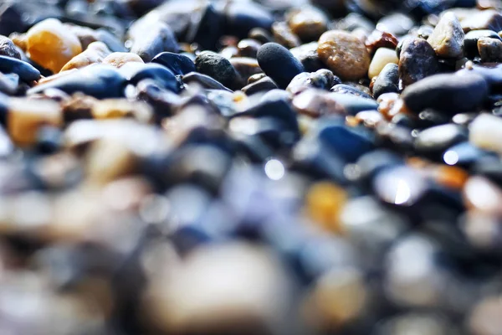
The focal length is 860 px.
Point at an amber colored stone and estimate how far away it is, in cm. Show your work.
Location: (52, 44)
Endpoints: (28, 33), (75, 55)
Span in the image = sqrt((75 - 28)^2 + (55 - 33)^2) = 52 px
Real span: about 2.3 cm
Distance from the camera = focal length * real span / span in the image = 860 * 2.3 / 52 = 38.0 cm
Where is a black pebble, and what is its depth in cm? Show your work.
Location: (279, 64)
Endpoints: (261, 47), (294, 77)
Span in the image = sqrt((294 - 261)^2 + (77 - 47)^2) = 45 px
Real span: about 1.8 cm
Distance from the camera = focal length * real span / span in the image = 860 * 1.8 / 45 = 34.4 cm
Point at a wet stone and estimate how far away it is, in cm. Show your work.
Location: (447, 93)
Endpoints: (402, 97), (487, 89)
Span in the image = sqrt((487 - 402)^2 + (97 - 89)^2) = 85 px
Real span: about 3.0 cm
Distance from the camera = focal length * real span / span in the image = 860 * 3.0 / 85 = 30.4 cm
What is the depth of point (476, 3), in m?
0.468
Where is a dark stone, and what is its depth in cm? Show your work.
Location: (89, 82)
Endpoints: (28, 90), (126, 80)
Span in the image = sqrt((126 - 28)^2 + (90 - 80)^2) = 99 px
Real span: about 3.5 cm
Distance from the camera = focal length * real span / span in the image = 860 * 3.5 / 99 = 30.4 cm
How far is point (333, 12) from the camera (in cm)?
48.2
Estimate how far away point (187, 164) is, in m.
0.258
